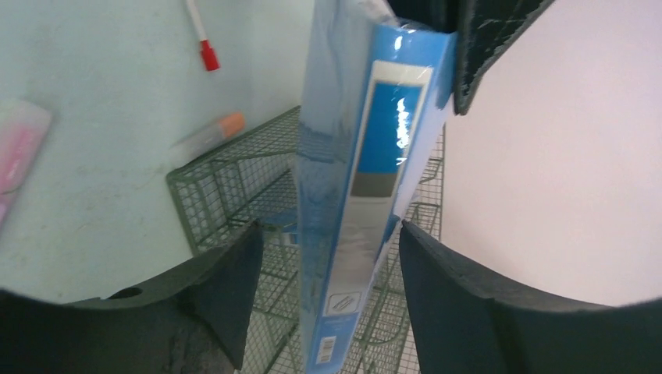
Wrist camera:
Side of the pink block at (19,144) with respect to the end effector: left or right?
Left.
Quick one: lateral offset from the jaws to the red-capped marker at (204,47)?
146mm to the left.
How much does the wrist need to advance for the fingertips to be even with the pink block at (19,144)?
92mm.
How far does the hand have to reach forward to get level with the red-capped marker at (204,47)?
288mm.
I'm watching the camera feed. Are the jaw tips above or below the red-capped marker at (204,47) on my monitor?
Below.
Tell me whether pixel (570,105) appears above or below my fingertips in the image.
Above.
